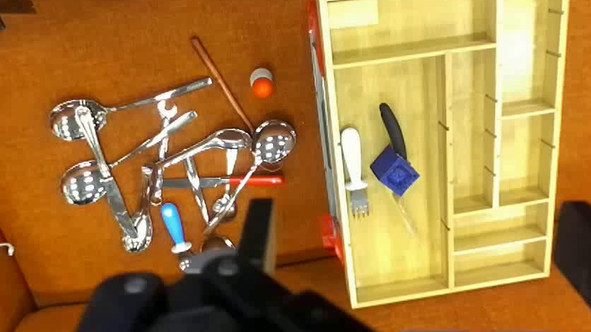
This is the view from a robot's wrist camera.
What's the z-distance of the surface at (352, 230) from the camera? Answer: 71.2 centimetres.
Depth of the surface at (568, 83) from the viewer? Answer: The camera is 76.0 centimetres from the surface at (568, 83).
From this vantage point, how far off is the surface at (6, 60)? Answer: Estimated at 71.6 centimetres.
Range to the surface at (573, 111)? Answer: I'd say 77.6 centimetres.
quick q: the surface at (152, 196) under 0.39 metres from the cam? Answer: No
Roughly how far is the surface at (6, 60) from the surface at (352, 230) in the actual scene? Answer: approx 52.0 centimetres
